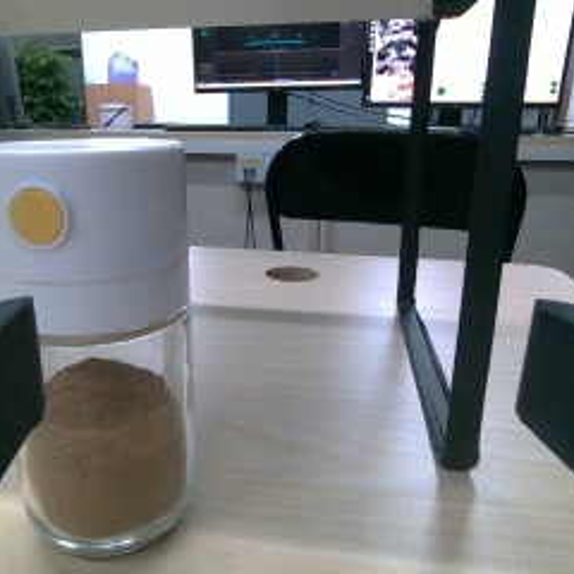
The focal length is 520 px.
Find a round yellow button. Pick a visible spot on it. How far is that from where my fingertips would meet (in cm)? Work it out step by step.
Where the fingertips would meet: pixel (274, 315), depth ≈ 11.2 cm
Round yellow button: pixel (39, 221), depth ≈ 12.7 cm
Ahead = object depth - fingertip depth = 12.7 - 11.2 = 1.5 cm
Right of the fingertips ≈ -5.6 cm
Down from the fingertips ≈ -2.2 cm
Straight-line distance = sqrt(ahead^2 + right^2 + down^2) = sqrt(1.5^2 + (-5.6)^2 + (-2.2)^2) = 6.2 cm
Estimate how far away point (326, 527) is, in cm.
18.2
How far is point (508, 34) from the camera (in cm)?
16.5
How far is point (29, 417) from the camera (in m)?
0.09
